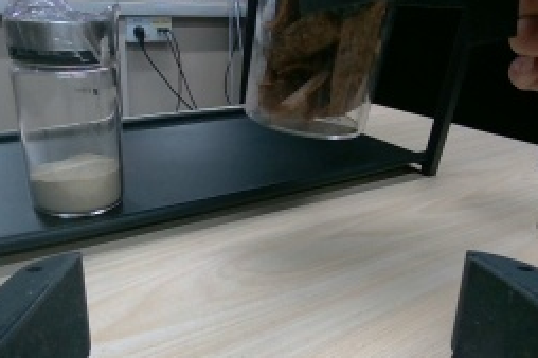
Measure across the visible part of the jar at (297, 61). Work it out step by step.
Real size ≈ 5.9 cm
Endpoints: (253, 56), (375, 71)
Size in the image = sqrt((375 - 253)^2 + (71 - 56)^2) = 123 px
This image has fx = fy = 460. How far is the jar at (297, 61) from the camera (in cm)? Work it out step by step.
Depth = focal length * real size / size in the image = 460 * 5.9 / 123 = 22.1 cm
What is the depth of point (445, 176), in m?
0.398
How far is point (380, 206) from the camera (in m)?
0.333
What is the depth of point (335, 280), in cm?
24.4
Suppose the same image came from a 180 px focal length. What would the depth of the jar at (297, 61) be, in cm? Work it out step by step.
Depth = focal length * real size / size in the image = 180 * 5.9 / 123 = 8.6 cm
